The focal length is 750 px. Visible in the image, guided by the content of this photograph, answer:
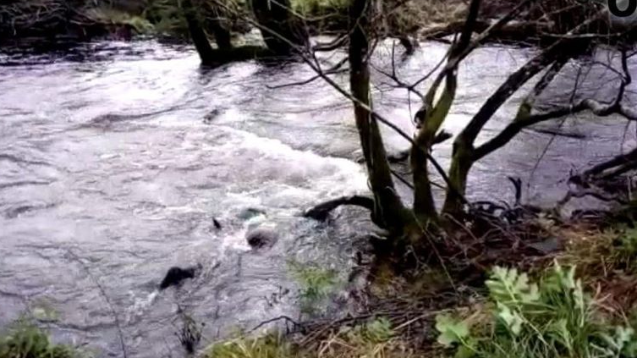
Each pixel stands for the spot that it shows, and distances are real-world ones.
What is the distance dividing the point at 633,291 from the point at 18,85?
8767 millimetres

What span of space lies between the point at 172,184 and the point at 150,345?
2.71m

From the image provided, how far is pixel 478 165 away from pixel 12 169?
172 inches

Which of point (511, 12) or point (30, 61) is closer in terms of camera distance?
point (511, 12)

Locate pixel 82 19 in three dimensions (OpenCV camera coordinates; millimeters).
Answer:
(-3597, -2425, 11513)

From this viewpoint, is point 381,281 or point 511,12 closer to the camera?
point 511,12

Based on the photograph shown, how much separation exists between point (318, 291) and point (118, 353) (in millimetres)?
1231

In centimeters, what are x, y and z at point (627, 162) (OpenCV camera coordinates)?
(223, -12, 537)

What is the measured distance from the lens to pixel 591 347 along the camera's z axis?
8.86 feet

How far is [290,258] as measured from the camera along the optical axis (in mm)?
5325

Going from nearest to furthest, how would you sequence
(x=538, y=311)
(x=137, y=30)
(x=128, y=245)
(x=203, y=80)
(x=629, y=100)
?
(x=538, y=311) < (x=128, y=245) < (x=629, y=100) < (x=203, y=80) < (x=137, y=30)

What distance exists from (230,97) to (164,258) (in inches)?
175

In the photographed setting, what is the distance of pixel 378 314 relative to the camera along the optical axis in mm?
3458

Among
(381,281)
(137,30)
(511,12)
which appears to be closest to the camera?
(511,12)

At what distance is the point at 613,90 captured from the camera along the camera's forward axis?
8624 mm

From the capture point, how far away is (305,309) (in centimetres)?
439

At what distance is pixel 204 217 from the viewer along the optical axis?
20.0 ft

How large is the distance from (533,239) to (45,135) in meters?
5.68

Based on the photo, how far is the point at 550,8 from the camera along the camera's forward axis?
497 centimetres

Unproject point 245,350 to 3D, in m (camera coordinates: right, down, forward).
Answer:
(-0.29, 0.67, 2.96)

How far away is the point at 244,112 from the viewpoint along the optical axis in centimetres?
894

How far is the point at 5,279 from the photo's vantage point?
5.19 metres

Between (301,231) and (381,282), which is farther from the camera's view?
(301,231)
